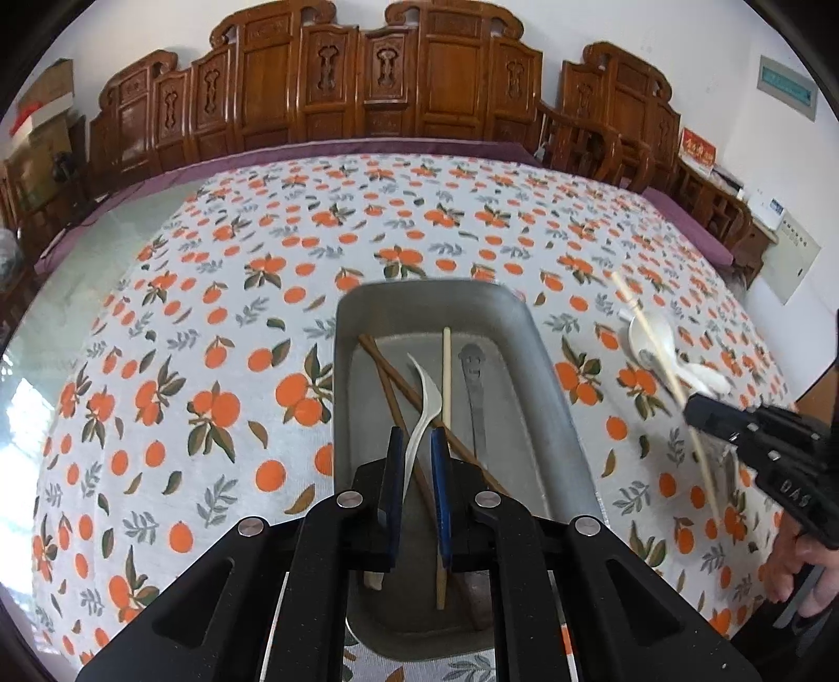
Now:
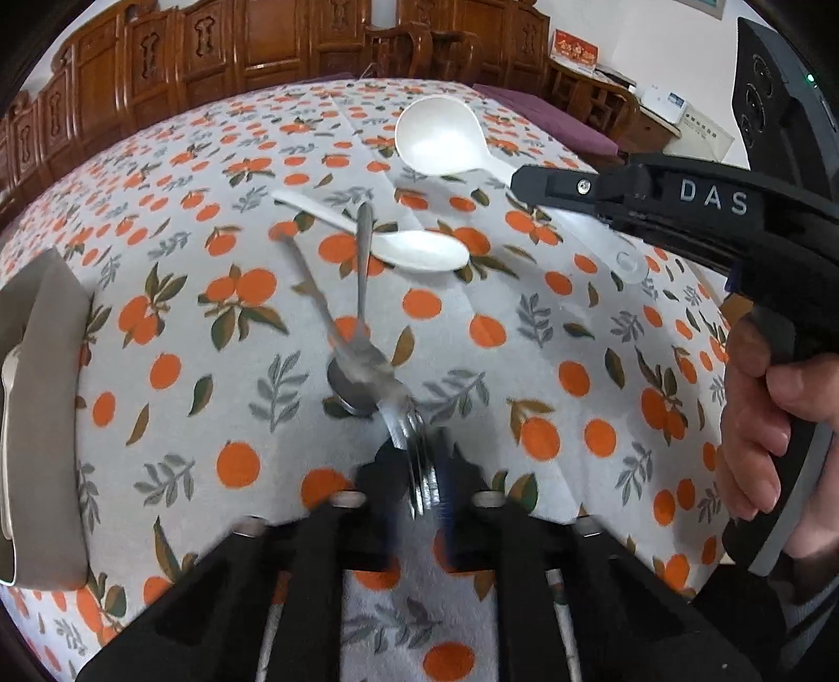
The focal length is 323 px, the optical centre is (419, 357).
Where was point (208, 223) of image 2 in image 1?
[587, 316]
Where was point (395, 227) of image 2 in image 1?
[687, 357]
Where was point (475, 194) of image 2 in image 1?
[706, 336]
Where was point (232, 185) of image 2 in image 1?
[579, 282]
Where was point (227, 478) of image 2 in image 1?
[665, 492]
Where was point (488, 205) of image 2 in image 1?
[713, 345]
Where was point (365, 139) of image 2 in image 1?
[637, 266]
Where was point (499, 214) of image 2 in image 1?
[718, 353]
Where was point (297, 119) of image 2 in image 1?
[572, 220]
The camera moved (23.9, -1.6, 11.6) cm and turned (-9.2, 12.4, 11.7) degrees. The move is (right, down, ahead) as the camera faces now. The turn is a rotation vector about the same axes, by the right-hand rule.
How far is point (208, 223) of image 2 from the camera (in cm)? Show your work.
Match in image 1: (587, 316)
Lens distortion: too large to triangulate
Depth ≈ 18.5 cm
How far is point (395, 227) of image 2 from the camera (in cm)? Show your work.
Match in image 1: (687, 357)
Lens distortion: too large to triangulate
Depth ≈ 20.0 cm
